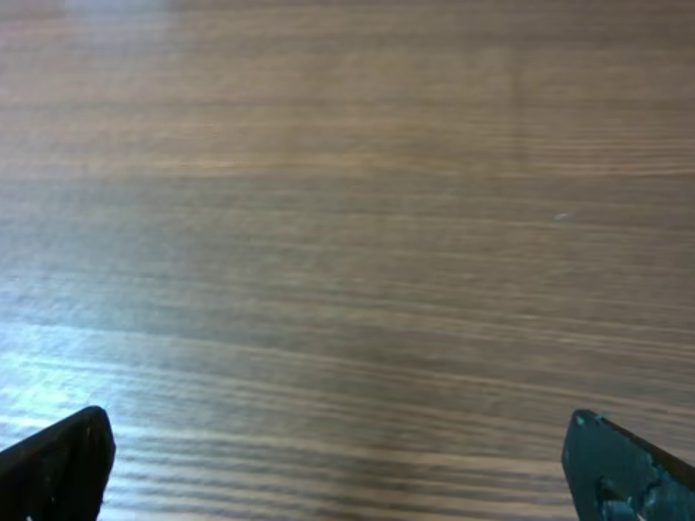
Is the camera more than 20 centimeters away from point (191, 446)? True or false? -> False
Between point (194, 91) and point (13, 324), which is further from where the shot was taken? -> Point (194, 91)
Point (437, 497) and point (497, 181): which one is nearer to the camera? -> Point (437, 497)
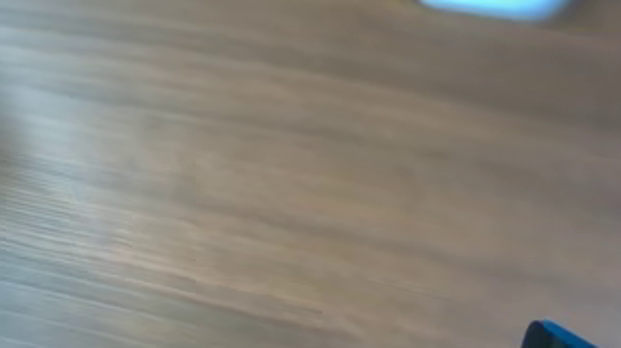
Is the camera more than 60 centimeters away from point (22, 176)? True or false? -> False
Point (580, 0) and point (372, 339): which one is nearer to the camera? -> Point (372, 339)
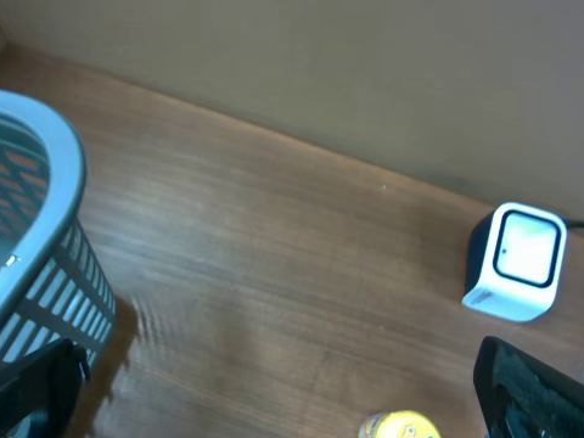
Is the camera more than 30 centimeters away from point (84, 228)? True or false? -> True
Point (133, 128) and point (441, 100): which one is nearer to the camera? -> Point (441, 100)
